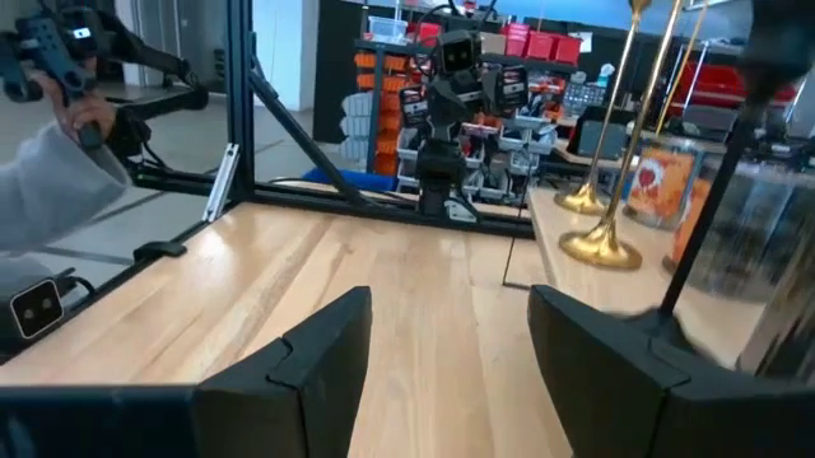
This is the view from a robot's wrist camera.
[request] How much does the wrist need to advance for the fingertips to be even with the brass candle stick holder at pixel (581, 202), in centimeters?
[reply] 34.6 centimeters.
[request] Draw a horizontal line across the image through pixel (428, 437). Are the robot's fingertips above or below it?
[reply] Above.
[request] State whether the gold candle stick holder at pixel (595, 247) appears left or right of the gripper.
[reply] Right.
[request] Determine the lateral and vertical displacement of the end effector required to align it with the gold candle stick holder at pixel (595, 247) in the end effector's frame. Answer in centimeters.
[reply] Right 14.0 centimeters, down 7.3 centimeters.
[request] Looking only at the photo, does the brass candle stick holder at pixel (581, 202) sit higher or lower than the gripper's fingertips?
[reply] Higher.
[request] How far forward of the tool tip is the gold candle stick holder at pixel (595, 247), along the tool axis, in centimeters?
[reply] 21.4 centimeters.
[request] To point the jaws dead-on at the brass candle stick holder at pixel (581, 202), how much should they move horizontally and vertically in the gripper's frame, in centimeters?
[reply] Right 18.0 centimeters, down 7.5 centimeters.
